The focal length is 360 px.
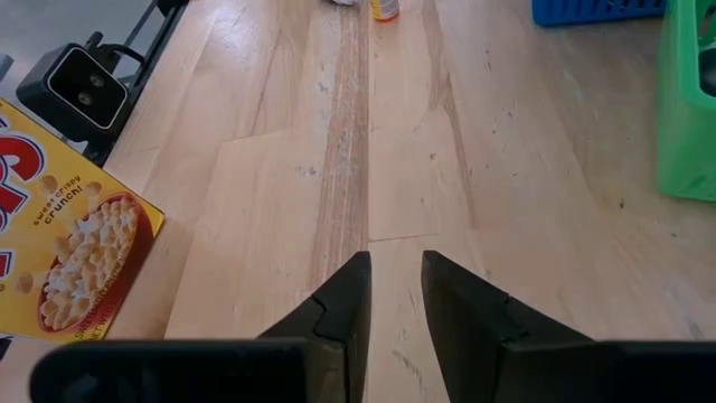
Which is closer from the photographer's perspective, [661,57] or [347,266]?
[347,266]

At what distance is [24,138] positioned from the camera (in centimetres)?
13.5

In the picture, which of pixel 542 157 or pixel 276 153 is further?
pixel 276 153

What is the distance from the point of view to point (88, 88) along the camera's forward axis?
23.9 centimetres

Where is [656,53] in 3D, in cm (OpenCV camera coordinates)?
(14.7, -7.6, 17.7)

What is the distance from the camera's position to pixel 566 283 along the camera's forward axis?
0.131 metres

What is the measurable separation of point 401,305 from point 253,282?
0.225 ft

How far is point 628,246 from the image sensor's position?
132mm

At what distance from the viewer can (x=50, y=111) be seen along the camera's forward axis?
8.85 inches

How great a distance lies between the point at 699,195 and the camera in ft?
0.419

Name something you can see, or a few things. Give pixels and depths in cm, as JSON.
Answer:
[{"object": "yellow cereal box", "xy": [67, 246], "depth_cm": 15.0}]

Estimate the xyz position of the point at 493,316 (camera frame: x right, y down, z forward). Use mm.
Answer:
(25, 20, 66)

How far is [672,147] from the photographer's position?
0.121 meters

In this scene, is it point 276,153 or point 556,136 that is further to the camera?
point 276,153

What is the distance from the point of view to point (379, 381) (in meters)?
0.129

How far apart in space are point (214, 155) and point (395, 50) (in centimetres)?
13.1

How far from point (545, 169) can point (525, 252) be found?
42 mm

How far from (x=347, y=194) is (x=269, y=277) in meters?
0.054
